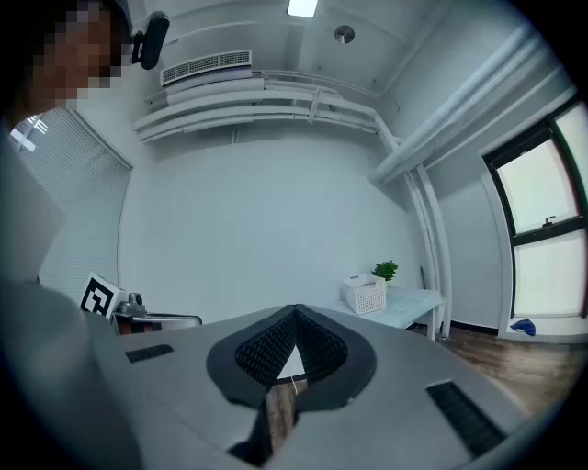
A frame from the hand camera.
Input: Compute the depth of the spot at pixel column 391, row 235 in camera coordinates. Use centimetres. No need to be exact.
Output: 151 centimetres.
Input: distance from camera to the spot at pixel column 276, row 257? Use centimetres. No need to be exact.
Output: 127 centimetres.
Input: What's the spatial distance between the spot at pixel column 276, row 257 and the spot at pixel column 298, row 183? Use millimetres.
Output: 844 millimetres.
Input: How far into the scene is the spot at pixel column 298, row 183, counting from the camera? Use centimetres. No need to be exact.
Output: 146 centimetres.
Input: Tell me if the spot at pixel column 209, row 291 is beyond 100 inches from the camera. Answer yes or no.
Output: No.
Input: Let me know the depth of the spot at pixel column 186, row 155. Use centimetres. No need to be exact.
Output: 134 centimetres.
